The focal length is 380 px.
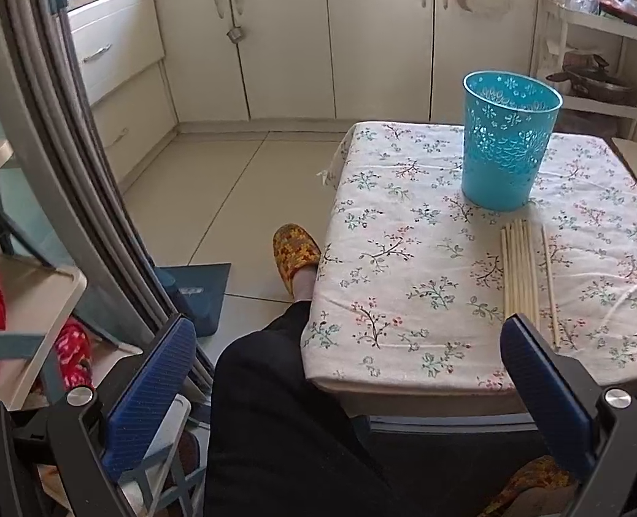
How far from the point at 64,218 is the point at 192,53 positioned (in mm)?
1214

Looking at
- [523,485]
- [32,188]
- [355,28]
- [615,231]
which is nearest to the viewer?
[32,188]

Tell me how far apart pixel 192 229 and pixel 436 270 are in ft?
3.097

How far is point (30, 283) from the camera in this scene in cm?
35.0

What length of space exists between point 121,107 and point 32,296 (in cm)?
112.6

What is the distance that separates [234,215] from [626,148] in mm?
1282

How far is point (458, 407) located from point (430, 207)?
0.884 feet

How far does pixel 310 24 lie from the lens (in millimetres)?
1162

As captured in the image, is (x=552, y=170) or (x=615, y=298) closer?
(x=615, y=298)

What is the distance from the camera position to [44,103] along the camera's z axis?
315 millimetres

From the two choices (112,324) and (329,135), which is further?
(329,135)

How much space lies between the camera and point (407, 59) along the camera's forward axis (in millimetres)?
1188

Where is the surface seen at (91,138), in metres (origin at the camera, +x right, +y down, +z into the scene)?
(-0.296, -0.143, 0.405)

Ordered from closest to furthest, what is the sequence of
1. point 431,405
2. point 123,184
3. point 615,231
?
point 431,405 < point 615,231 < point 123,184

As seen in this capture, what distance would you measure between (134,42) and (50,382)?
4.292 feet

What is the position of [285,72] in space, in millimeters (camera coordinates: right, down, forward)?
(-138, -710, 1322)

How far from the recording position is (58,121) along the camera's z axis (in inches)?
13.32

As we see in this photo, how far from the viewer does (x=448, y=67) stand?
1.169 m

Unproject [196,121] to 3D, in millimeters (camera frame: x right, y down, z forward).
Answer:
(-564, -605, 1565)

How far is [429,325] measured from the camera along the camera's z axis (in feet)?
1.186

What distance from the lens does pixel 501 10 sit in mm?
891

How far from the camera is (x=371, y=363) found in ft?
1.110

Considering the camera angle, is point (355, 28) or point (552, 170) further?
point (355, 28)
